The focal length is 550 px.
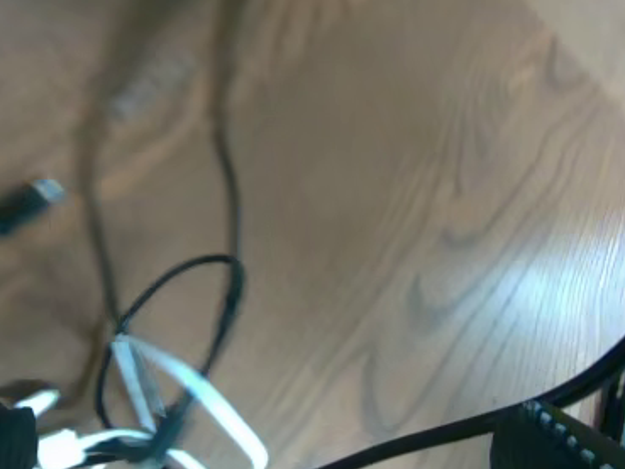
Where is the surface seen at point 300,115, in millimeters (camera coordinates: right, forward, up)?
(-10, 413, 88)

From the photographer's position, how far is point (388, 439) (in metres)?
0.348

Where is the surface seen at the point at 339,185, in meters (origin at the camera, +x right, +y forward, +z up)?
(0.019, 0.408, 0.036)

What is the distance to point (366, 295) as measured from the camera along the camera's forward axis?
0.383 metres

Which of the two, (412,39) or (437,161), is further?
(412,39)

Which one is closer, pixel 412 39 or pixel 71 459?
pixel 71 459

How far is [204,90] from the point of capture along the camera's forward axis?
0.373m

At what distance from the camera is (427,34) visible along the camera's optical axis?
0.549 metres

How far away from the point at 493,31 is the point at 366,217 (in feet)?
1.107

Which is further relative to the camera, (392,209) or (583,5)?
(583,5)

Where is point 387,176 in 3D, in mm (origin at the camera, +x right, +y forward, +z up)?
(57, 439, 45)

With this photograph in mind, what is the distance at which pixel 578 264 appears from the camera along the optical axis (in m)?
0.538

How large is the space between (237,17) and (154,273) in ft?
0.724

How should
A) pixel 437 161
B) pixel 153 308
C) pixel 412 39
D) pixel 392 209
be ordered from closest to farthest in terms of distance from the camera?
pixel 153 308 → pixel 392 209 → pixel 437 161 → pixel 412 39

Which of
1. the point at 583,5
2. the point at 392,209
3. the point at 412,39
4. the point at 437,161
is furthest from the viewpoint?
the point at 583,5

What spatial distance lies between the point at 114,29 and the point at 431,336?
302mm

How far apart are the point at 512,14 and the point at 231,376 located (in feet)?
1.848

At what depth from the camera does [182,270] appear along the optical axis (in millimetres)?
315

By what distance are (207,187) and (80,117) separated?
86mm

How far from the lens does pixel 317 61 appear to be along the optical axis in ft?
1.467

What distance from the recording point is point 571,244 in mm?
545

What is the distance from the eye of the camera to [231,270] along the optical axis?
13.10 inches

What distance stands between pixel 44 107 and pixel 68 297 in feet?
0.374
